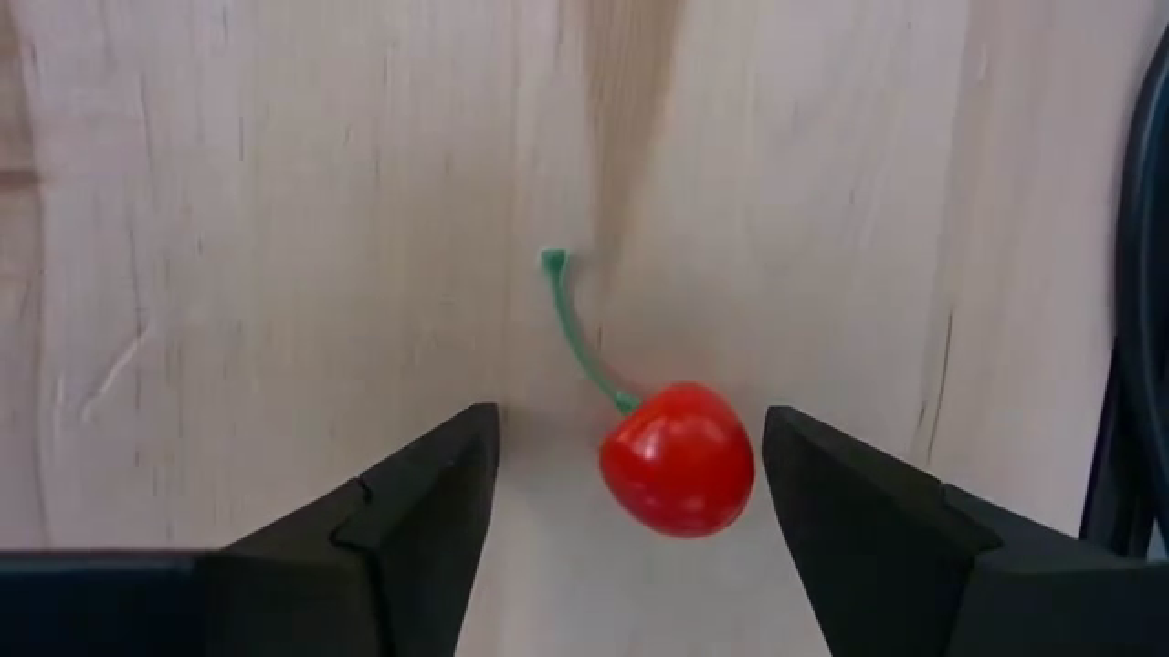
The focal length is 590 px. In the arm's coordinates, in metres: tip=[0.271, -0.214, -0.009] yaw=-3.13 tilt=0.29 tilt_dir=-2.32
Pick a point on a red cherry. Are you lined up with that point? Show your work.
Red cherry: at (676, 453)
Where the gripper would land: (643, 437)
Gap right in the image ≈ 0.002 m
Gap up in the image ≈ 0.001 m
Image right, in the arm's axes = (cos(yaw), sin(yaw)) = (cos(-3.13), sin(-3.13)) = (-1.000, -0.012)
Image up, in the arm's axes = (-sin(yaw), cos(yaw)) = (0.012, -1.000)
Move = gap right × image right + gap up × image up = 0.002 × (-1.000, -0.012) + 0.001 × (0.012, -1.000) = (-0.002, -0.001) m
New position = tip + move = (0.271, -0.214) + (-0.002, -0.001) = (0.269, -0.215) m
Length of the move = √((-0.002)² + (-0.001)²) = 0.002 m
Lined up (within 0.02 m)? 0.002 < 0.02, so yes
